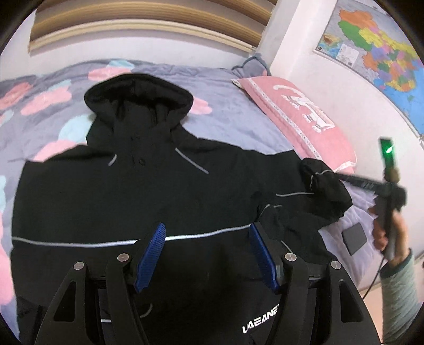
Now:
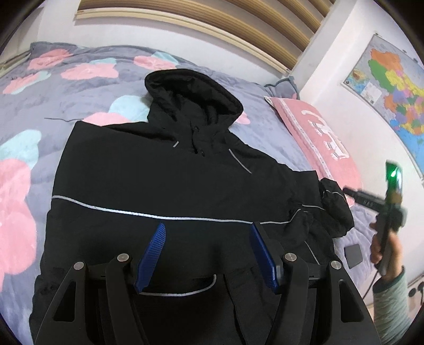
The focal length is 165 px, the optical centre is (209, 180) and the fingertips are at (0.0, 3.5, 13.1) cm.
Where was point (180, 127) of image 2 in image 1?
[119, 139]
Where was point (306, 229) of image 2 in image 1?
[280, 229]
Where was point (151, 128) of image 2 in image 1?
[86, 149]
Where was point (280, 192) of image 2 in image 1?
[244, 188]
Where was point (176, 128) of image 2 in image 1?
[114, 141]
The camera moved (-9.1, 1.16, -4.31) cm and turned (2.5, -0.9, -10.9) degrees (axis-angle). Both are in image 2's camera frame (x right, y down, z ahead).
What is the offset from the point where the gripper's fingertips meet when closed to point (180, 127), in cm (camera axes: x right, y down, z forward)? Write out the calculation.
Match in image 1: (119, 139)
Lens distortion: too large to triangulate
Depth ≈ 31.8 cm
Right of the camera ≈ -5.8 cm
Down from the camera ≈ -10.7 cm
From the fingertips = (right, down, depth) - fingertips = (-5.8, -10.7, 31.8) - (0.0, 3.5, 13.1) = (-5.8, -14.2, 18.7) cm
Would the fingertips close on that exact spot? no
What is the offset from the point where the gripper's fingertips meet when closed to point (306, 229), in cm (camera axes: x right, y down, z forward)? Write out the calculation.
Match in image 1: (280, 229)
Lens distortion: too large to triangulate
Depth ≈ 27.0 cm
Right of the camera ≈ 19.0 cm
Down from the camera ≈ 9.5 cm
From the fingertips = (right, down, depth) - fingertips = (19.0, 9.5, 27.0) - (0.0, 3.5, 13.1) = (19.0, 6.0, 13.9) cm
Would the fingertips close on that exact spot? no
